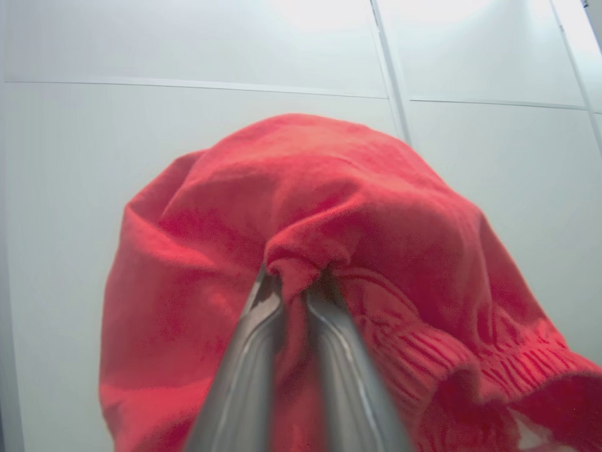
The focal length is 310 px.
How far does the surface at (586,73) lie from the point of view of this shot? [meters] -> 1.030 m
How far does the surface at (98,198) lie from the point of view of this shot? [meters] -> 0.548 m
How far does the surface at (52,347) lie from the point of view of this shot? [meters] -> 0.490 m
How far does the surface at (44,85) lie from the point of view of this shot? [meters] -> 0.539 m
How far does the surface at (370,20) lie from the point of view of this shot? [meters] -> 0.840 m
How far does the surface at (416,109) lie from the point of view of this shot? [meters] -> 0.818 m
